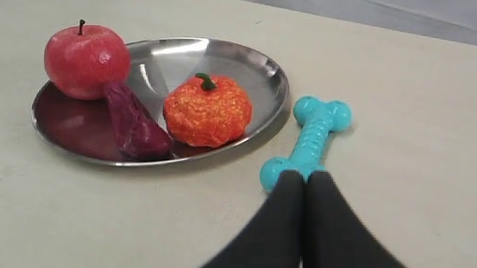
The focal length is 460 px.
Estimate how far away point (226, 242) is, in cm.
34.1
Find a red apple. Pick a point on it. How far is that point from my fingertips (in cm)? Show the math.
Where the fingertips would meet: at (300, 218), depth ≈ 12.0 cm
Red apple: at (86, 56), depth ≈ 46.2 cm
Forward = object depth − fingertip depth = 46.2 − 12.0 = 34.2 cm
Right of the fingertips ≈ -20.9 cm
Down from the fingertips ≈ -6.7 cm
Straight-line distance = √(forward² + right² + down²) = √(34.2² + (-20.9)² + (-6.7)²) = 40.6 cm
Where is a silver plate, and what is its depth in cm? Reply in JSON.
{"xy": [74, 125], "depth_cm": 45.3}
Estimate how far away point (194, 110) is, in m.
0.409
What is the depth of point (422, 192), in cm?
39.3
